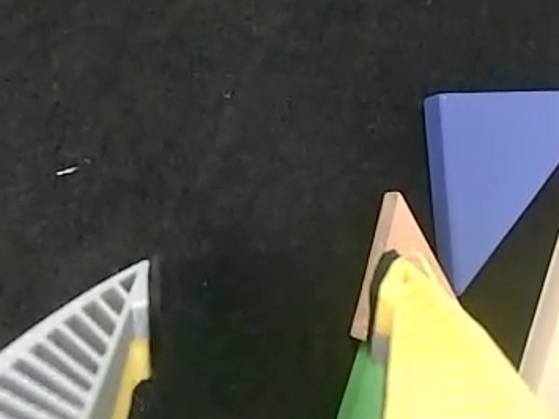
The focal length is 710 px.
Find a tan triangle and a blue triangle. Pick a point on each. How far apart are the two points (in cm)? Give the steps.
Tan triangle: at (397, 232), depth: about 16.4 cm
Blue triangle: at (496, 144), depth: about 16.9 cm
Difference in the image plane: about 3.2 cm
Depth difference = 16.9 - 16.4 = 0.5 cm
Distance = sqrt(difference in the image plane^2 + depth difference^2) = sqrt(3.2^2 + 0.5^2) = 3.2 cm
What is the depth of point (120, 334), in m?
0.110
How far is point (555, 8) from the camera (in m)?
0.183
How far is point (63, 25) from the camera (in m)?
0.158
